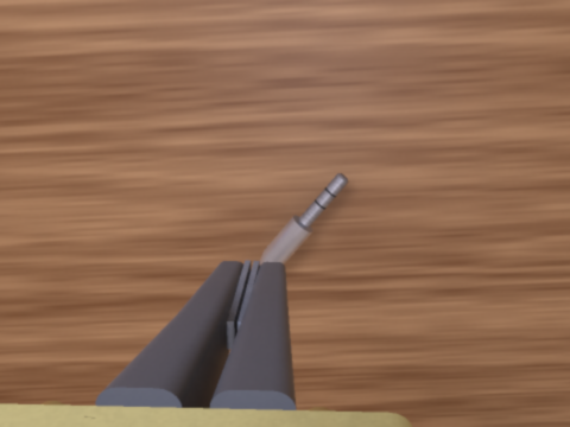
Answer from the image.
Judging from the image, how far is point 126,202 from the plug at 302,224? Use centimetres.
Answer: Approx. 8.4 cm.
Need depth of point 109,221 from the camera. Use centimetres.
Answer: Approx. 27.2 cm.
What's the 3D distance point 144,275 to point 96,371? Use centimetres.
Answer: Approx. 6.7 cm.
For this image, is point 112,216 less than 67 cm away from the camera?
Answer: Yes.
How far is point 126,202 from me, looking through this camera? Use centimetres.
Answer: Approx. 26.7 cm.
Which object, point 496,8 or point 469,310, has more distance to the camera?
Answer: Point 469,310.
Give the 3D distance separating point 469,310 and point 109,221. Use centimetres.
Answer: Approx. 18.4 cm.
